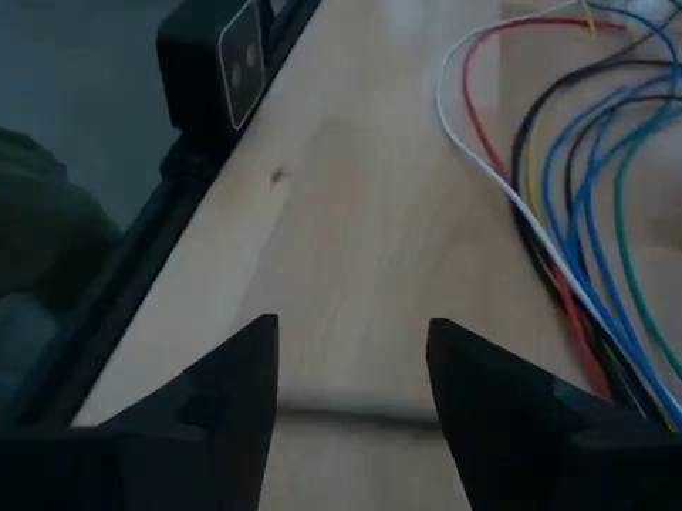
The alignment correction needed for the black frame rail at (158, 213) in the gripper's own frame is 7.1 cm to the left and 0.7 cm up.
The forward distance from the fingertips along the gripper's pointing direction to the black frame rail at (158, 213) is 8.7 cm.
